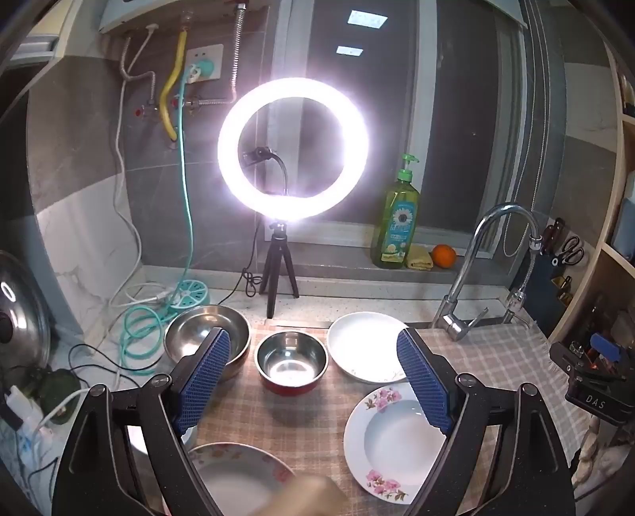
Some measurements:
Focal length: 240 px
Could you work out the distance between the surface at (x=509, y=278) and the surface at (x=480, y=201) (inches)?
11.3 in
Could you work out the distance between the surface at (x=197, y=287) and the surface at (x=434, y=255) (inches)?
25.5 in
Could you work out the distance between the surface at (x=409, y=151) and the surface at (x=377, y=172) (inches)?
4.4 in
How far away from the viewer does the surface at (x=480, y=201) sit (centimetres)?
68.9 cm
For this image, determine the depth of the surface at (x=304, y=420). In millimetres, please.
310 mm
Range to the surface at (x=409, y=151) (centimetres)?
57.1 cm
